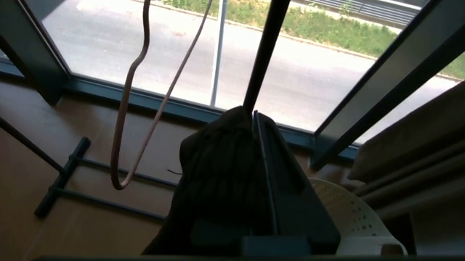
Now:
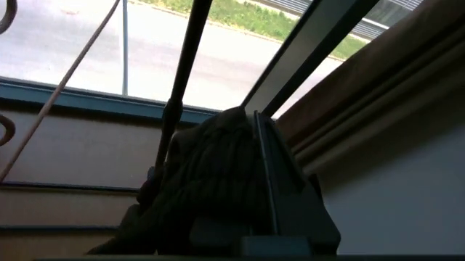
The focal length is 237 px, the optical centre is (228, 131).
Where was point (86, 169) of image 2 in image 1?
[172, 167]
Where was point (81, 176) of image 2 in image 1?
[168, 173]
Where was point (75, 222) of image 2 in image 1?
[158, 212]
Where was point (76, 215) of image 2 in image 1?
[159, 206]
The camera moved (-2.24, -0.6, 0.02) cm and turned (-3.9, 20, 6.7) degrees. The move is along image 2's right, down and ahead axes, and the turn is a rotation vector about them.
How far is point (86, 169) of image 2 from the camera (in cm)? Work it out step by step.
In image 1: (172, 167)
Lens distortion: small
Without the rotation = (172, 167) rotated by (3.9, -20, -6.7) degrees = (78, 167)
Disparity in x = 78 − 86 = -8 px, too small to triangulate
Depth by eye ≈ 102.4 cm
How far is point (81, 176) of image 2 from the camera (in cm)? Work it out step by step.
In image 1: (168, 173)
Lens distortion: small
Without the rotation = (168, 173) rotated by (3.9, -20, -6.7) degrees = (74, 175)
Disparity in x = 74 − 81 = -7 px, too small to triangulate
Depth by eye ≈ 100.5 cm
